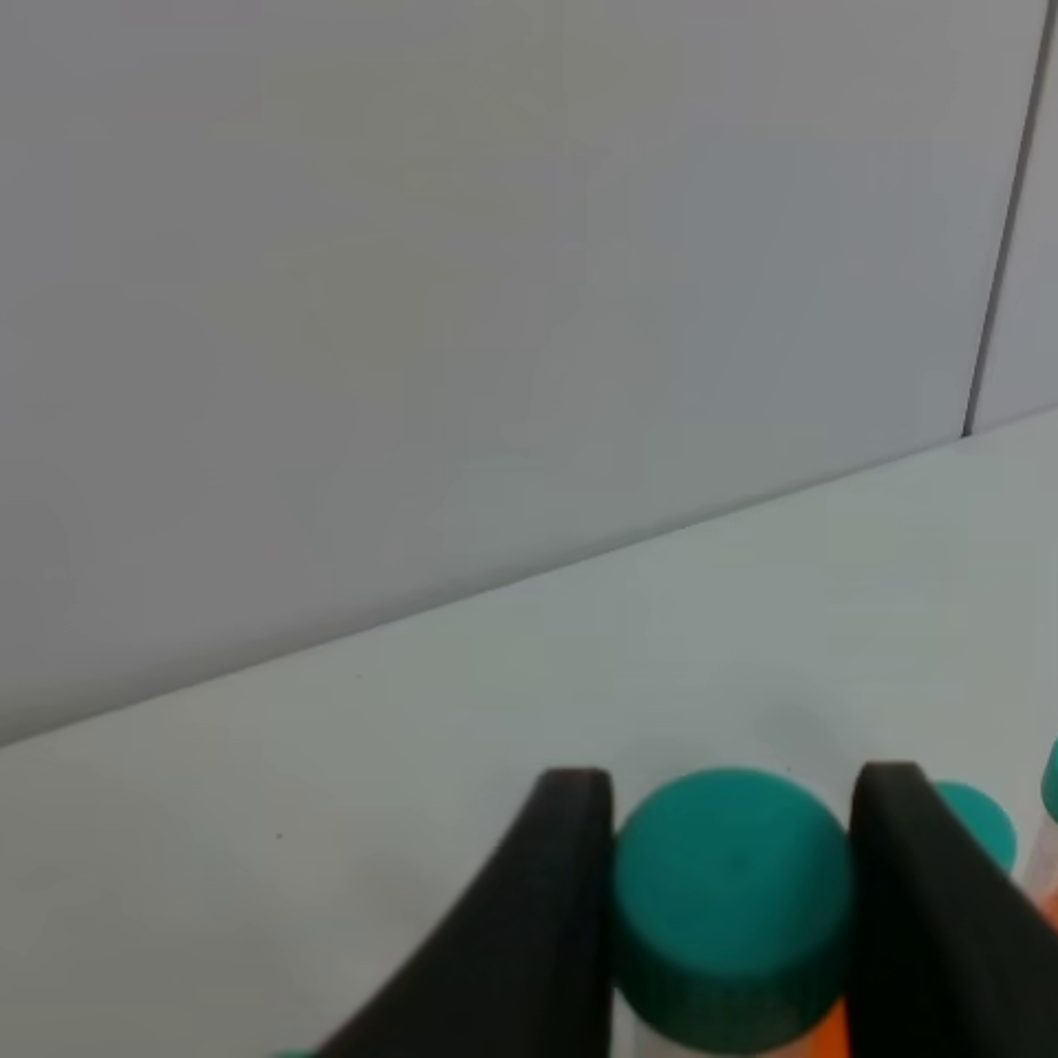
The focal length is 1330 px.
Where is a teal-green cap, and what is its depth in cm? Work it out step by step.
Position in the image: (732, 869)
Edge pixels: (613, 911), (851, 911)
Size in the image = 851 - 613 = 238 px
True size: about 1.8 cm
Distance = focal length * true size / size in the image = 1330 * 1.8 / 238 = 10.1 cm
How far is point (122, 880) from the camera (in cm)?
34.8
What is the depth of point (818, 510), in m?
0.477
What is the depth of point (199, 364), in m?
0.340
